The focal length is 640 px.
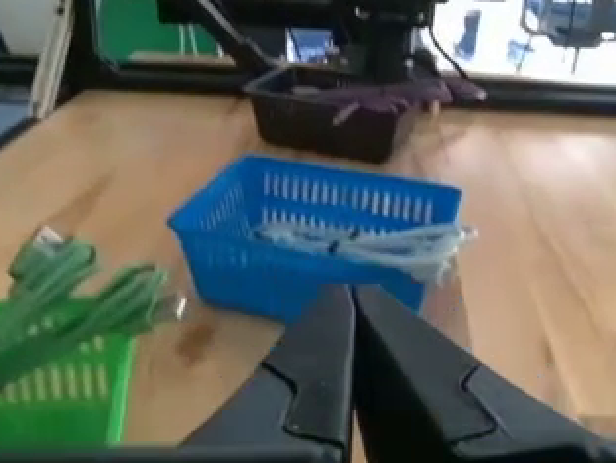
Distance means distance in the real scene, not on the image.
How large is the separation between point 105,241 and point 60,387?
0.18 metres

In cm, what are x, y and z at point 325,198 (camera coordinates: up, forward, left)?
(2.3, 43.7, -1.2)

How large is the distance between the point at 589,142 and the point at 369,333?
643 millimetres

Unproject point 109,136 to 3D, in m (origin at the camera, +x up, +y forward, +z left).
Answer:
(0.095, 0.630, 0.199)

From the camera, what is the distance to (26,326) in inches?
10.52

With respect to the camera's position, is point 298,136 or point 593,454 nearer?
point 593,454

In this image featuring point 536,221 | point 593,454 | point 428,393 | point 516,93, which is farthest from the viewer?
point 516,93

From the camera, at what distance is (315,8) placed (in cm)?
106.2

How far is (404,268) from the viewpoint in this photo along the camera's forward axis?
31.1 cm

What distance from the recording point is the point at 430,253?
31.1 centimetres

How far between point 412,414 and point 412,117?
575 mm

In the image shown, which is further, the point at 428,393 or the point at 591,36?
the point at 591,36

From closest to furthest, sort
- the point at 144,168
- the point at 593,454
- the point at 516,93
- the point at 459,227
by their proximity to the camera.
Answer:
1. the point at 593,454
2. the point at 459,227
3. the point at 144,168
4. the point at 516,93

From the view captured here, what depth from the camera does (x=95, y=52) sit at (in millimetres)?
750

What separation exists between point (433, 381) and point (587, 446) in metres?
0.03

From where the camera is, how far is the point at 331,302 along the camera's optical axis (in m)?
0.10

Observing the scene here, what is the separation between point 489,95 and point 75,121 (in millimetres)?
466

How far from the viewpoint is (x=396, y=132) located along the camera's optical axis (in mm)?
571

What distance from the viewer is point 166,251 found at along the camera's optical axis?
444 mm

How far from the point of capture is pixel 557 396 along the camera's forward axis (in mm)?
331

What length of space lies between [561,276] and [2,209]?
1.356ft

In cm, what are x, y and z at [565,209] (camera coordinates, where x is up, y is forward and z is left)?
(1.8, 51.8, -20.8)

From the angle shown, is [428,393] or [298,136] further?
[298,136]
